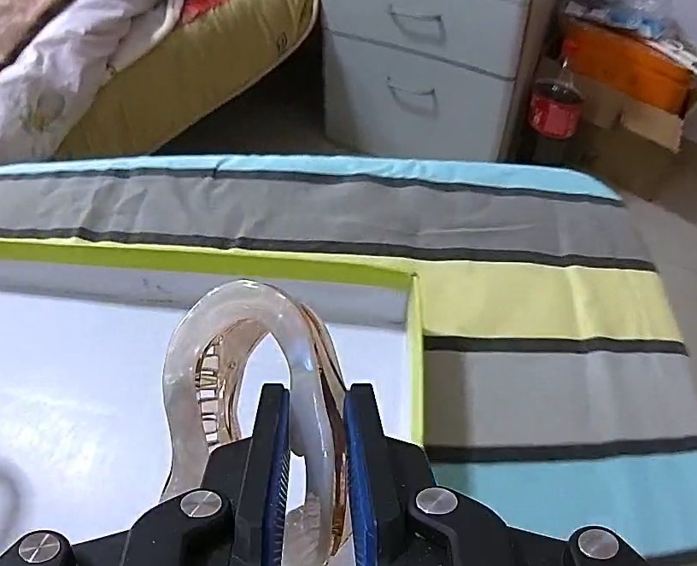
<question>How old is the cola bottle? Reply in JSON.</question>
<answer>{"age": null, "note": "can't tell from the photo"}</answer>
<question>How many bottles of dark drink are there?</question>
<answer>There is one bottle of dark drink.</answer>
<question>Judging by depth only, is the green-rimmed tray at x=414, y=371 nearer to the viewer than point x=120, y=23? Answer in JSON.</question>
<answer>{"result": true}</answer>
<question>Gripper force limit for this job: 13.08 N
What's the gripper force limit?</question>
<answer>13.08 N</answer>
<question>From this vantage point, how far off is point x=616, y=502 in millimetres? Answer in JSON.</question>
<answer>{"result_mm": 178}</answer>
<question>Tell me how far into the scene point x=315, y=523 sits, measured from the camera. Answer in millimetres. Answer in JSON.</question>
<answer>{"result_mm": 104}</answer>
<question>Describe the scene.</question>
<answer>A gripper with two black fingers is at a looped, translucent claw-style hair clip in a white tray with a green rim. The tray sits on a striped cloth in grey, yellow and blue. Behind it are a bed, a pale drawer unit, a bottle of dark drink and some boxes.</answer>
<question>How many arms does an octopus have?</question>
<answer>Eight arms</answer>
